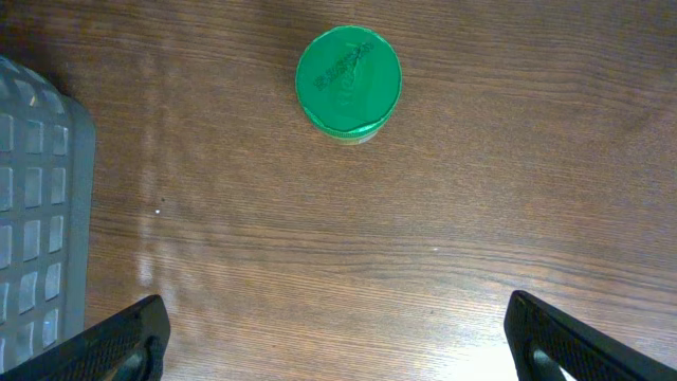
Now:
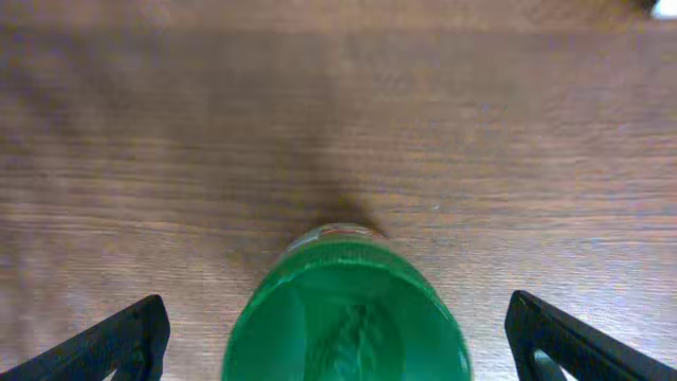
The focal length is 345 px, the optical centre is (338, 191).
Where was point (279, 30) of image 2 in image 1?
out of view
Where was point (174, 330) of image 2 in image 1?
[248, 122]
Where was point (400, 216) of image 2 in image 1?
hidden
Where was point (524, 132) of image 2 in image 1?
[465, 25]
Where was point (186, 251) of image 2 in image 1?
[260, 76]
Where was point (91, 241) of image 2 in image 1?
[206, 66]
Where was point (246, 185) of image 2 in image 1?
[299, 41]
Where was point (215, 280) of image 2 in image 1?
[275, 95]
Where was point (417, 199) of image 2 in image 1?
hidden
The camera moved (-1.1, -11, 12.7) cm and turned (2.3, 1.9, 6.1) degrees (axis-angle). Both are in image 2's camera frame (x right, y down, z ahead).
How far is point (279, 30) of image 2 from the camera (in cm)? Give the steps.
Match in image 1: out of view, so can't triangulate
Depth ≈ 17.2 cm
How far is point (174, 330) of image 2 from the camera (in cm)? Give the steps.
Match in image 1: (248, 122)
Lens distortion: small
With the camera's turn undone = (248, 122) rotated by (-2.3, -1.9, -6.1) degrees = (230, 146)
Shift in y = 146 − 330 = -184 px
Pixels from centre = 146 − 191 = -45 px
Depth = (focal length × move down − pixels from centre × move ahead) ÷ shift = (345 × (-11) − (-45) × 12.7) ÷ (-184) = (-3795 − (-571.5)) ÷ (-184) = -3223.5 ÷ (-184) = 17.5 cm
